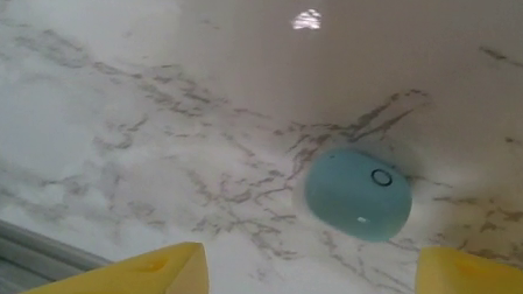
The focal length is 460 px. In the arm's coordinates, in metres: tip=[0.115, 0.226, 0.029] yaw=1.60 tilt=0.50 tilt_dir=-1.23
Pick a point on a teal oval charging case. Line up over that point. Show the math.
Teal oval charging case: pixel (360, 196)
Where the gripper would land: (349, 204)
Error right in the image ≈ 0.006 m
Error up in the image ≈ 0.017 m
Image right, in the arm's axes = (cos(yaw), sin(yaw)) = (cos(1.60), sin(1.60)) = (-0.029, 1.000)
Image up, in the arm's axes = (-sin(yaw), cos(yaw)) = (-1.000, -0.029)
Move = error right * image right + error up * image up = 0.006 * (-0.029, 1.000) + 0.017 * (-1.000, -0.029) = (-0.017, 0.006) m
New position = tip + move = (0.115, 0.226) + (-0.017, 0.006) = (0.098, 0.232) m
Distance to move = sqrt((-0.017)^2 + 0.006^2) = 0.018 m
Lined up to begin with (within 0.02 m)? 0.018 < 0.02, so yes
